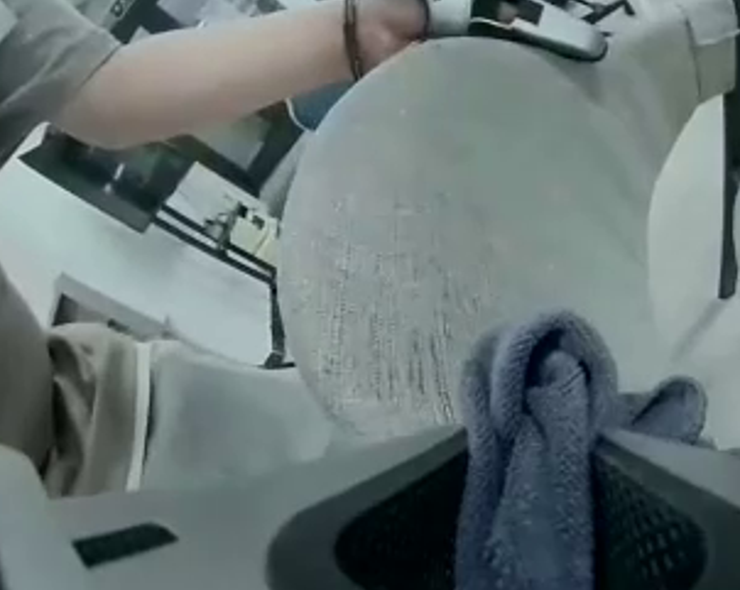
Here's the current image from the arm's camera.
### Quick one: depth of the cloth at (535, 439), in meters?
0.074 m

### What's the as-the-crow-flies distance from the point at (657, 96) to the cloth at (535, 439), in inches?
13.5 in

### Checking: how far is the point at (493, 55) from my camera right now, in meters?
0.209 m

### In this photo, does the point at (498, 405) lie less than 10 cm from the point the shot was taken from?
yes

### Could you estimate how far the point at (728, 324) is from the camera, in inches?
20.5 in

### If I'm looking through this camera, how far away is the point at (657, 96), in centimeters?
23.5 cm

